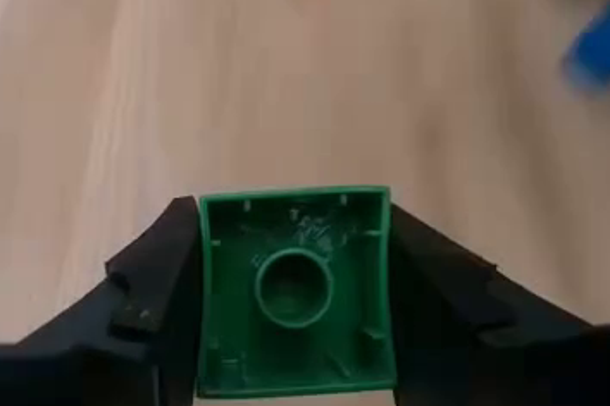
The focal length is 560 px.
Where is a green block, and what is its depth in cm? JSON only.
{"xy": [295, 310], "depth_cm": 9.1}
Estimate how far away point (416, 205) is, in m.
0.229
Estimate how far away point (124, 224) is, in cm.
20.1
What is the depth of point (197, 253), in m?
0.087
